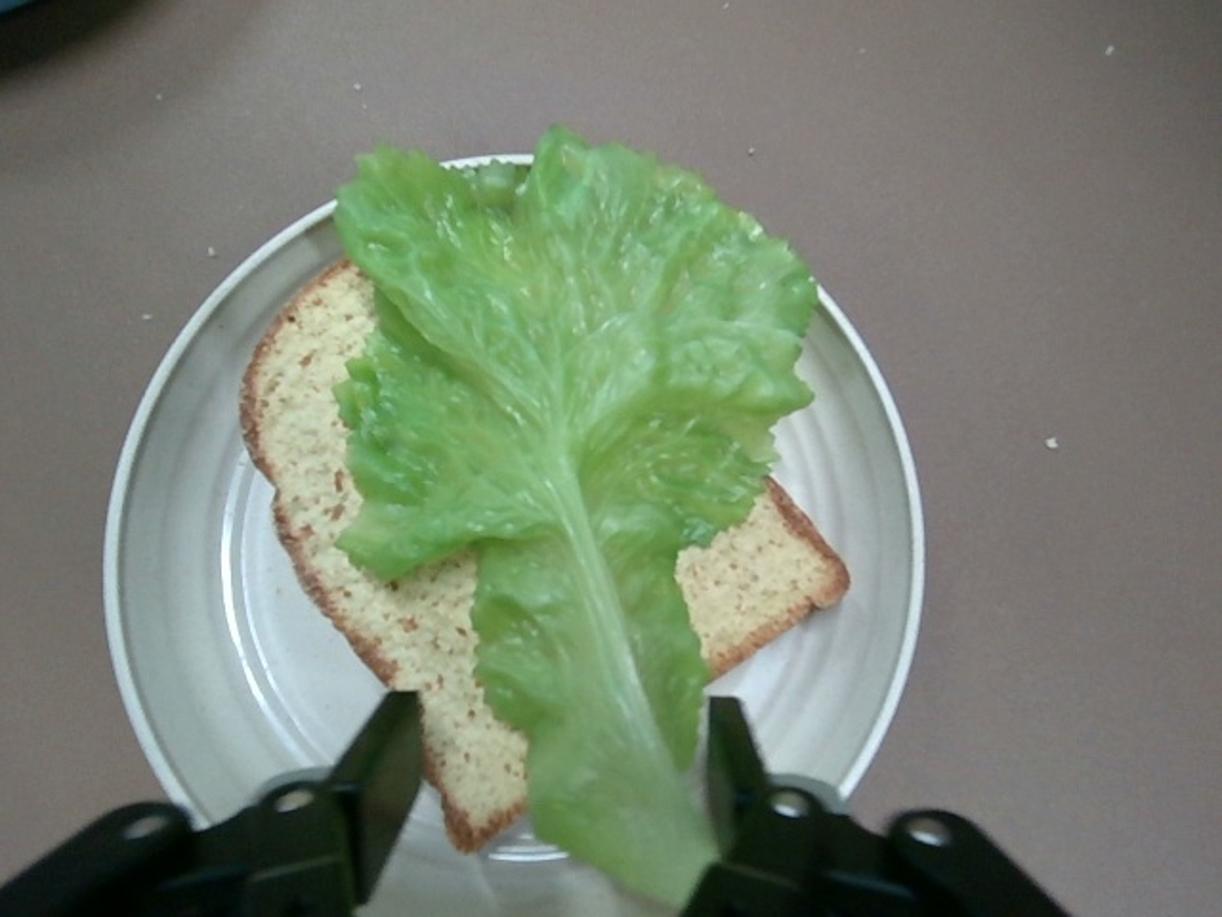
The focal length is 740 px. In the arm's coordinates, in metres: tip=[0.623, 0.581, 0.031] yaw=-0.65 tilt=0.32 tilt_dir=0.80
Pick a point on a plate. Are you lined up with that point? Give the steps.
Plate: at (170, 572)
Spot straight below the gripper: (567, 730)
Error right in the picture: about -0.101 m
Error up in the picture: about 0.037 m
Picture right, in the arm's axes = (cos(yaw), sin(yaw)) = (cos(-0.65), sin(-0.65)) = (0.796, -0.605)
Picture up, in the arm's axes = (-sin(yaw), cos(yaw)) = (0.605, 0.796)
Move = error right * picture right + error up * picture up = -0.101 * (0.796, -0.605) + 0.037 * (0.605, 0.796) = (-0.058, 0.091) m
New position = tip + move = (0.623, 0.581) + (-0.058, 0.091) = (0.565, 0.672) m
Length of the move = sqrt((-0.058)^2 + 0.091^2) = 0.108 m
Lined up (within 0.02 m)? 0.108 >= 0.02, so no
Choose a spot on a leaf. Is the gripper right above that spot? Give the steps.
Leaf: at (575, 423)
Spot straight below the gripper: (567, 730)
Error right in the picture: about 0.003 m
Error up in the picture: about 0.067 m
Picture right, in the arm's axes = (cos(yaw), sin(yaw)) = (cos(-0.65), sin(-0.65)) = (0.796, -0.605)
Picture up, in the arm's axes = (-sin(yaw), cos(yaw)) = (0.605, 0.796)
Move = error right * picture right + error up * picture up = 0.003 * (0.796, -0.605) + 0.067 * (0.605, 0.796) = (0.043, 0.052) m
New position = tip + move = (0.623, 0.581) + (0.043, 0.052) = (0.666, 0.633) m
Length of the move = sqrt(0.043^2 + 0.052^2) = 0.067 m
Lined up (within 0.02 m)? 0.067 >= 0.02, so no
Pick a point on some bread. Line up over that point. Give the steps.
Bread: at (316, 459)
Spot straight below the gripper: (567, 730)
Error right in the picture: about -0.063 m
Error up in the picture: about 0.064 m
Picture right, in the arm's axes = (cos(yaw), sin(yaw)) = (cos(-0.65), sin(-0.65)) = (0.796, -0.605)
Picture up, in the arm's axes = (-sin(yaw), cos(yaw)) = (0.605, 0.796)
Move = error right * picture right + error up * picture up = -0.063 * (0.796, -0.605) + 0.064 * (0.605, 0.796) = (-0.011, 0.089) m
New position = tip + move = (0.623, 0.581) + (-0.011, 0.089) = (0.612, 0.670) m
Length of the move = sqrt((-0.011)^2 + 0.089^2) = 0.090 m
Lined up to begin with (within 0.02 m)? 0.090 >= 0.02, so no
